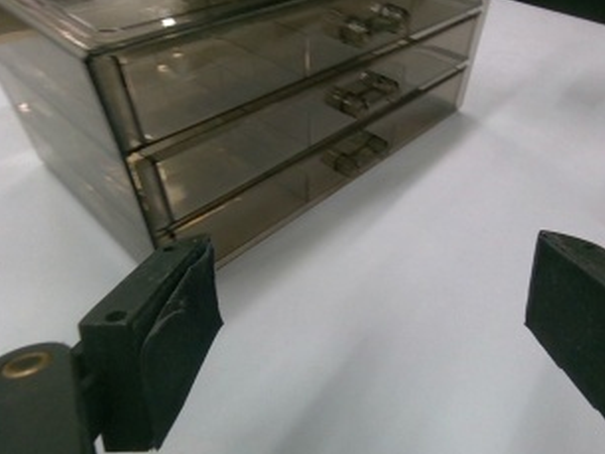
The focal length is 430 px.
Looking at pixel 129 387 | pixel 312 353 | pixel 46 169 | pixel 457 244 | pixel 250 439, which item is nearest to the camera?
pixel 129 387

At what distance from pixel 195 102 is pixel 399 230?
0.116 metres

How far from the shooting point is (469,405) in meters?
0.151

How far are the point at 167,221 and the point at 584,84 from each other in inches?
14.52

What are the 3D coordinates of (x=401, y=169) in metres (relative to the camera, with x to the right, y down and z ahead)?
(0.059, -0.034, 0.251)

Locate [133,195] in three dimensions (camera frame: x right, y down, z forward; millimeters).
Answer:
(-57, -11, 150)

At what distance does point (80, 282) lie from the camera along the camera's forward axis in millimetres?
182

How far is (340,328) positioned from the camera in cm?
17.2

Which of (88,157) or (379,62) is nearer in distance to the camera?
(88,157)

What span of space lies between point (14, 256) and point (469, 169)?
23.7cm

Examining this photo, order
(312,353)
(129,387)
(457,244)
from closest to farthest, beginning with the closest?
(129,387)
(312,353)
(457,244)

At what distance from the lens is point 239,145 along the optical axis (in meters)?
0.170

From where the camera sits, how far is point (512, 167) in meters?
0.258

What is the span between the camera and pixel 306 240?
0.206 m

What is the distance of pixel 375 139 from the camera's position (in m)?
0.238

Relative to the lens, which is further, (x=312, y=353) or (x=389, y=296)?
(x=389, y=296)

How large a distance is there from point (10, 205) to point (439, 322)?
20.5 centimetres

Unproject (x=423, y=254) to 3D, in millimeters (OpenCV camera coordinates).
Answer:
(58, 13, 203)

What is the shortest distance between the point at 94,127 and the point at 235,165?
5.1 cm

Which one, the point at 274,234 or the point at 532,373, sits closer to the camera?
the point at 532,373

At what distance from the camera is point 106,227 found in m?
0.198

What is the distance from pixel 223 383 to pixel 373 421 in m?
0.054

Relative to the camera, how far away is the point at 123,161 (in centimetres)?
14.1
